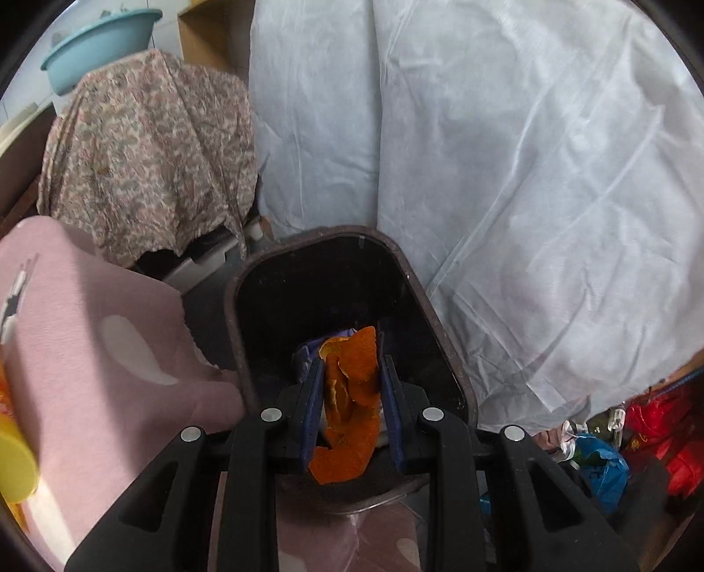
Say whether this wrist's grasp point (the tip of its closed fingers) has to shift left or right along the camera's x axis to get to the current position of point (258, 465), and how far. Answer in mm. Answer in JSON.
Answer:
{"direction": "left", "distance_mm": 24}

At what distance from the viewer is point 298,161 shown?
0.38 m

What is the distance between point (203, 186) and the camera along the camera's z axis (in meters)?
0.59

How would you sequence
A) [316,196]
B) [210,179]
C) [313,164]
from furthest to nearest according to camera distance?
[210,179] > [316,196] > [313,164]

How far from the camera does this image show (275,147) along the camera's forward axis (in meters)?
0.39

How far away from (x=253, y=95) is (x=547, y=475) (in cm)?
53.6

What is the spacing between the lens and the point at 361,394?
0.11 metres

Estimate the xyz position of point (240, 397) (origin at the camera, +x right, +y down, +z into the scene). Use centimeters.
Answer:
(-11.0, 9.9, 23.5)

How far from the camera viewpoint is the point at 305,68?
25.0 centimetres

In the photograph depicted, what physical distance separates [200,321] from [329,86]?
81.9 cm

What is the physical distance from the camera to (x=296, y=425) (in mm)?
76

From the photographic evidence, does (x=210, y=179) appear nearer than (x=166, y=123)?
No

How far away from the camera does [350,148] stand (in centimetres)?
31.2

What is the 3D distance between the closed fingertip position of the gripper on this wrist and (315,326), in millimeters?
372

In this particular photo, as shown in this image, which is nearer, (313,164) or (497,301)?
(497,301)

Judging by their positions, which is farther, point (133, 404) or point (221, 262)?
point (221, 262)

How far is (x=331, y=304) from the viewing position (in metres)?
0.45

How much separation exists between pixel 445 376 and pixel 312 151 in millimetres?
341

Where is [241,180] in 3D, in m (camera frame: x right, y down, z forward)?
(-0.316, -0.327, 0.669)

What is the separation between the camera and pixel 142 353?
0.13m

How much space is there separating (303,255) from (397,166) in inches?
6.12

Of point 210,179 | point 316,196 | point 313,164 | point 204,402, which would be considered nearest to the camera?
point 204,402

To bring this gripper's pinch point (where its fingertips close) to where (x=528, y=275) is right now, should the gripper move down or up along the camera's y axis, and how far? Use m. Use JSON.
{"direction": "up", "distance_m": 0.052}

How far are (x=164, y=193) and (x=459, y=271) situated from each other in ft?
2.06

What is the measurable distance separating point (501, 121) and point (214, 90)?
63.8 centimetres

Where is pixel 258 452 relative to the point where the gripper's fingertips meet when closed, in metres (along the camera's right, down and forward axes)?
(-0.025, 0.007, -0.071)

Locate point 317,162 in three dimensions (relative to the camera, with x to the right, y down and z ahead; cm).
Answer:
(-5.3, -19.5, 35.8)
